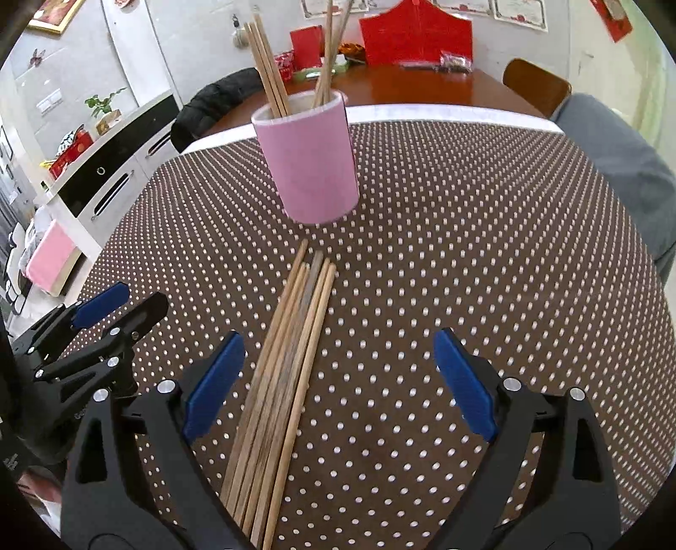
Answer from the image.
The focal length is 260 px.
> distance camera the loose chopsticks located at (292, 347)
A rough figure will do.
0.17 m, roughly.
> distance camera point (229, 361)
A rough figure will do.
0.09 m, roughly.
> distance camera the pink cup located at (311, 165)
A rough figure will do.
0.20 m, roughly.
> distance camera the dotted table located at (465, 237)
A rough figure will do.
0.20 m, roughly.
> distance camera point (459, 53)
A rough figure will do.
0.64 m, roughly.
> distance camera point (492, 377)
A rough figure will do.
0.07 m, roughly.
